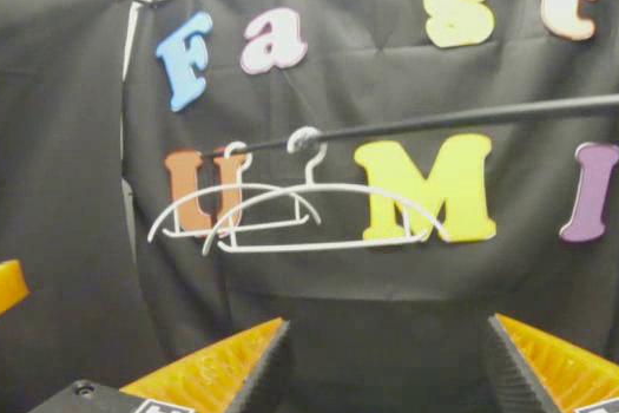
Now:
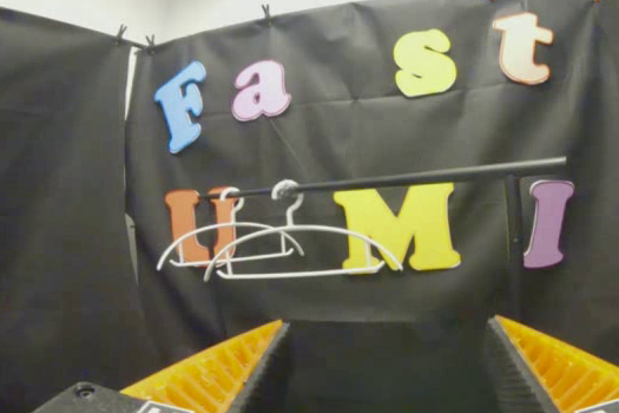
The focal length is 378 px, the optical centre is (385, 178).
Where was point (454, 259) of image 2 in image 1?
[489, 228]
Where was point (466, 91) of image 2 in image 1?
[504, 43]
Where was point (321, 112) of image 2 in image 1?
[341, 63]
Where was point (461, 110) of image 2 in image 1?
[498, 63]
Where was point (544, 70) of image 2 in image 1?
[589, 25]
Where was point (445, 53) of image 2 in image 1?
[481, 2]
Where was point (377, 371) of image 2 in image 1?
[398, 355]
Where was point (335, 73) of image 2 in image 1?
[358, 21]
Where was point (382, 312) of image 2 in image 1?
[405, 288]
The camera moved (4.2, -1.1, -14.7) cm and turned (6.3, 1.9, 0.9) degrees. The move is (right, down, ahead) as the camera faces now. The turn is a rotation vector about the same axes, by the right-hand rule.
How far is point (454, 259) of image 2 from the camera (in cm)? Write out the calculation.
In image 1: (489, 228)
Lens distortion: too large to triangulate
Depth by eye ≈ 108.3 cm
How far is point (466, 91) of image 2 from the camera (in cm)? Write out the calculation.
In image 1: (504, 43)
Lens distortion: too large to triangulate
Depth by eye ≈ 117.0 cm
